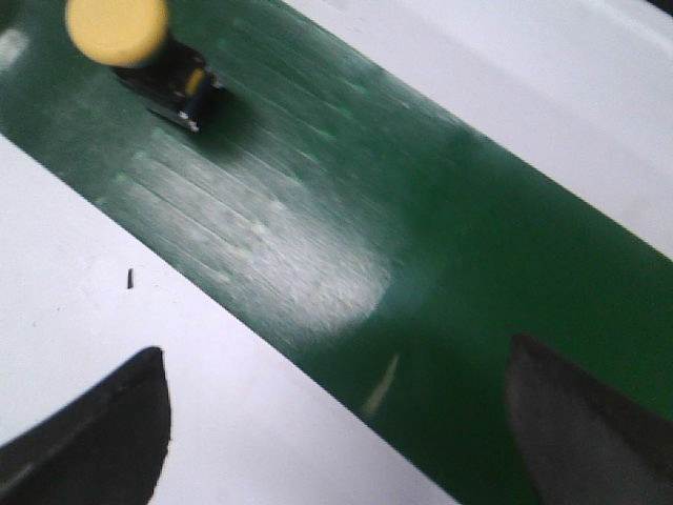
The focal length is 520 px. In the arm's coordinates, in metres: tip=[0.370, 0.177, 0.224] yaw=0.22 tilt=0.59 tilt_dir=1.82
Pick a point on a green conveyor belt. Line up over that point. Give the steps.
Green conveyor belt: pixel (368, 231)
Where the gripper would land: (350, 370)
Error right in the image: about 0.011 m
Error up in the image: about 0.066 m
Image right, in the arm's axes = (cos(yaw), sin(yaw)) = (cos(0.22), sin(0.22)) = (0.976, 0.218)
Image up, in the arm's axes = (-sin(yaw), cos(yaw)) = (-0.218, 0.976)
Move = error right * image right + error up * image up = 0.011 * (0.976, 0.218) + 0.066 * (-0.218, 0.976) = (-0.004, 0.067) m
Target = tip + move = (0.370, 0.177) + (-0.004, 0.067) = (0.366, 0.244) m
Length of the move = sqrt((-0.004)^2 + 0.067^2) = 0.067 m
Lined up already (within 0.02 m)? 0.067 >= 0.02, so no
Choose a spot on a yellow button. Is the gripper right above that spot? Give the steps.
Yellow button: pixel (118, 32)
Where the gripper would land: (350, 370)
Error right in the image: about -0.087 m
Error up in the image: about 0.132 m
Image right, in the arm's axes = (cos(yaw), sin(yaw)) = (cos(0.22), sin(0.22)) = (0.976, 0.218)
Image up, in the arm's axes = (-sin(yaw), cos(yaw)) = (-0.218, 0.976)
Move = error right * image right + error up * image up = -0.087 * (0.976, 0.218) + 0.132 * (-0.218, 0.976) = (-0.114, 0.110) m
Target = tip + move = (0.370, 0.177) + (-0.114, 0.110) = (0.256, 0.287) m
Length of the move = sqrt((-0.114)^2 + 0.110^2) = 0.158 m
Lined up (within 0.02 m)? 0.158 >= 0.02, so no
